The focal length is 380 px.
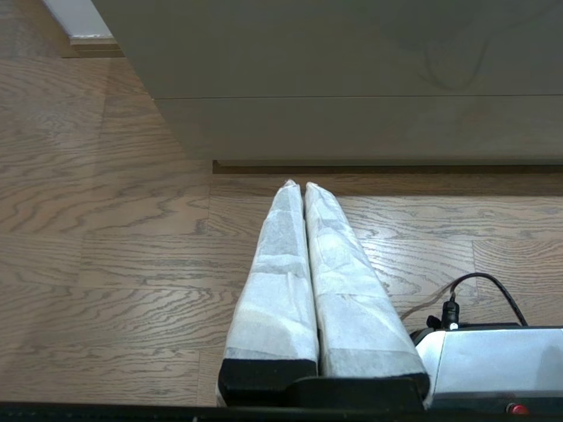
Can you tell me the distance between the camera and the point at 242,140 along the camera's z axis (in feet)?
2.54

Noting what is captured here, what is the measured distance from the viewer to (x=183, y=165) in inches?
38.22

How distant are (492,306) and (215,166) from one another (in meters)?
0.72

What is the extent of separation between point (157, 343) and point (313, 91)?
25.18 inches

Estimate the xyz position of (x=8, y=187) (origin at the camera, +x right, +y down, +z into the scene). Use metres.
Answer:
(-0.715, -0.061, 0.966)

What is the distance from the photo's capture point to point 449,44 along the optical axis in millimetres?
530

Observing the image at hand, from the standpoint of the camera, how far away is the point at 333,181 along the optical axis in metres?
0.94

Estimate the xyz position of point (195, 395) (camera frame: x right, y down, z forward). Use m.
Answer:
(-0.188, 0.403, 0.815)

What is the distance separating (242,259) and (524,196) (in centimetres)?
68.6

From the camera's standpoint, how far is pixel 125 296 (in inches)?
34.71

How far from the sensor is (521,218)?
90.8cm

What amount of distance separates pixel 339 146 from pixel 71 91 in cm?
77.5

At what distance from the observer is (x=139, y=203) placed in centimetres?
94.7

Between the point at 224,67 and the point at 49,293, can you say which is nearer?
the point at 224,67

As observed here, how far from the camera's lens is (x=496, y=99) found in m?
0.65

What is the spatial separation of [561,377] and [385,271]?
373 millimetres

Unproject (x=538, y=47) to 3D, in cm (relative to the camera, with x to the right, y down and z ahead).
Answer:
(35.4, -22.5, 53.6)

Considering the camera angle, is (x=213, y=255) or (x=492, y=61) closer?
(x=492, y=61)

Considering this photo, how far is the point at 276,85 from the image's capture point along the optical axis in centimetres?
60.0

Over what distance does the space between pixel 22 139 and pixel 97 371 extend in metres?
0.65
